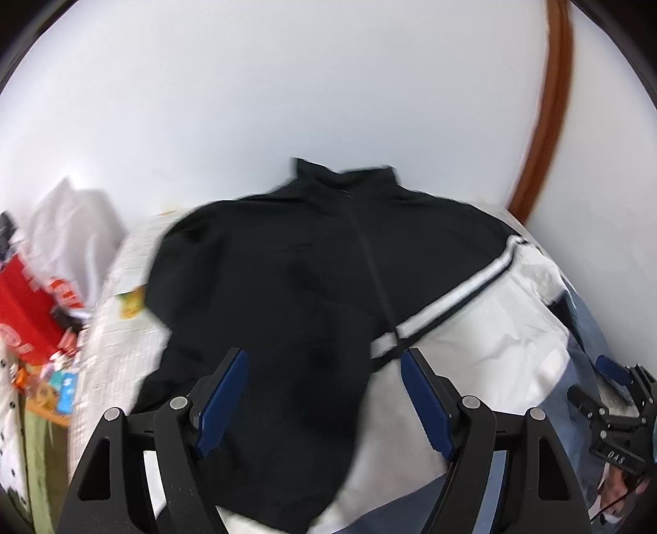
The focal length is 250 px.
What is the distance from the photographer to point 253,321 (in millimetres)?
260

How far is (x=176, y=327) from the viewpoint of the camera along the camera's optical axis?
220mm

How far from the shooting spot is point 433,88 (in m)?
0.332

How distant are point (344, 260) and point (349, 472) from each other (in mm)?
249

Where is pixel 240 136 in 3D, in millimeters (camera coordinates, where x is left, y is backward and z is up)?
(139, -354, 250)

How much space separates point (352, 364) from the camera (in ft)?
0.762

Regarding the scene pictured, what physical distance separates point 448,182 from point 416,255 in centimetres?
27.4

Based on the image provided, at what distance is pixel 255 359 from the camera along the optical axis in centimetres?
23.1

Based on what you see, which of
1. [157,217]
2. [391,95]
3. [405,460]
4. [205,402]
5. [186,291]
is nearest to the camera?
[205,402]

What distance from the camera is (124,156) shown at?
0.307 m

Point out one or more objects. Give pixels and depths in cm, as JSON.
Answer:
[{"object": "tabletop", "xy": [119, 287], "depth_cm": 27.8}]

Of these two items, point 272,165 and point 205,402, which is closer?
point 205,402

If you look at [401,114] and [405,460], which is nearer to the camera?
[405,460]

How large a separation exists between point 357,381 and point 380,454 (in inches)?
2.85

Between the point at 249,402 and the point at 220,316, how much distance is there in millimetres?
98

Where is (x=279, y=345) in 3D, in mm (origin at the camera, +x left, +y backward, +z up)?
(44, -244, -59)

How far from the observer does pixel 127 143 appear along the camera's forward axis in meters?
0.292

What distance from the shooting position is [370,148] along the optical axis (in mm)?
415
